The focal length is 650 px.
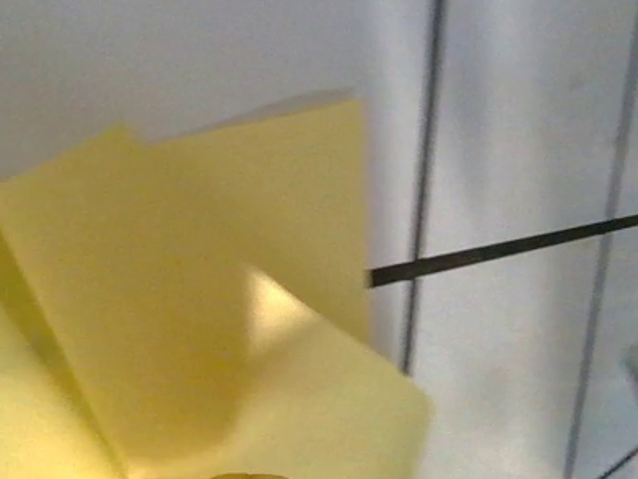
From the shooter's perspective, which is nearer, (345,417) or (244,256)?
(244,256)

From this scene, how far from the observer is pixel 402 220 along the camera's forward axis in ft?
0.443

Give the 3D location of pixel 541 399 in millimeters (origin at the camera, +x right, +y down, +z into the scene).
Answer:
(66, 49, 201)

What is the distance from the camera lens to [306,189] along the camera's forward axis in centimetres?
11.3

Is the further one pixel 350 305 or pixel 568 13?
pixel 568 13

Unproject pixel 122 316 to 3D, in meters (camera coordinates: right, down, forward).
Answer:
(-0.028, 0.011, 0.090)

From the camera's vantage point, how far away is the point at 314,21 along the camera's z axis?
10.8cm

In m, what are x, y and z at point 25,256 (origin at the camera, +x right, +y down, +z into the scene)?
(-0.037, 0.002, 0.078)

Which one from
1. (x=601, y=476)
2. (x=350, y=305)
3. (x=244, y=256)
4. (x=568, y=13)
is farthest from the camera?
(x=601, y=476)

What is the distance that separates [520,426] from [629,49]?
0.371ft

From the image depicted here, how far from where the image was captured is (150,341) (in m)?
0.094

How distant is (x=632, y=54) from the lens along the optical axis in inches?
7.91

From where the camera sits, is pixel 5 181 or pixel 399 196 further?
pixel 399 196

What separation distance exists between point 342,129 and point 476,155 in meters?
0.045

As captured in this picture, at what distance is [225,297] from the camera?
10.4 cm

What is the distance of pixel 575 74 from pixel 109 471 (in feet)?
0.495

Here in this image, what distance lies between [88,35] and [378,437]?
10.3cm

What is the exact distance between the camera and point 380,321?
0.445ft

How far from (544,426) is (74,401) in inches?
6.42

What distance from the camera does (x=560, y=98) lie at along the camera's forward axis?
0.175 meters

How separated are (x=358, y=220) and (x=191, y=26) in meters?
0.050

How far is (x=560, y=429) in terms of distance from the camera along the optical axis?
217 mm

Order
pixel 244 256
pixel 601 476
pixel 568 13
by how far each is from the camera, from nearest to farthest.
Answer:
1. pixel 244 256
2. pixel 568 13
3. pixel 601 476
